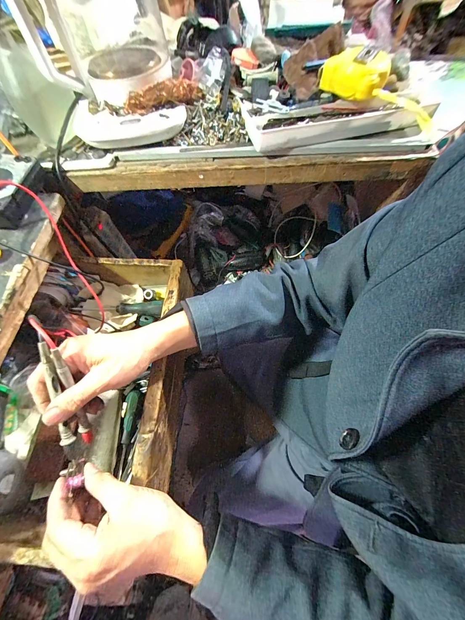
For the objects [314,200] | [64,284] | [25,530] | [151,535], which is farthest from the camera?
[314,200]

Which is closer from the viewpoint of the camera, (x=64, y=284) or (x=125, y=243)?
(x=64, y=284)

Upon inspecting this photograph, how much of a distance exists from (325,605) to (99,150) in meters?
0.616

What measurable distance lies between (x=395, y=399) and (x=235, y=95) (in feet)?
1.575

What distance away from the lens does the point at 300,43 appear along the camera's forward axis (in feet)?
1.320

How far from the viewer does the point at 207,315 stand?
0.335 m

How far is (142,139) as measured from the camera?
387mm

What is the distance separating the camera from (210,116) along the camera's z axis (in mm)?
405

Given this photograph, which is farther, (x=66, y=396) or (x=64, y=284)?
(x=64, y=284)

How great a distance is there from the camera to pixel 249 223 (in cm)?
73.6

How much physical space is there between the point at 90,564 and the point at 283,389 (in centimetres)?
38.5

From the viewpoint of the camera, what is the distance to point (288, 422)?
499 millimetres

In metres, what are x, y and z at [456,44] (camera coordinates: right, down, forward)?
(1.344, -1.588, 1.538)

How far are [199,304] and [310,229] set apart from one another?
0.495 metres

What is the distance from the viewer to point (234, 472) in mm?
513

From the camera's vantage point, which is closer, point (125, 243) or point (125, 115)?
point (125, 115)

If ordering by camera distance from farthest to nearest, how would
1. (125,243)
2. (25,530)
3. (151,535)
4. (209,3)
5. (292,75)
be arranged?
(209,3) → (125,243) → (292,75) → (25,530) → (151,535)

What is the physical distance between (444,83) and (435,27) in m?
0.602

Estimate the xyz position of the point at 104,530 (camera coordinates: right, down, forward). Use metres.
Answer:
(-0.114, 0.196, 0.228)

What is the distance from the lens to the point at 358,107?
0.376m

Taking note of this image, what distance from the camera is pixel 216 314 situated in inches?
13.36

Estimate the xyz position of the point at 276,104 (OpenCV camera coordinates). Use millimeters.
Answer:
(64, -300, 375)

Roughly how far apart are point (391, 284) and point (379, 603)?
0.980ft
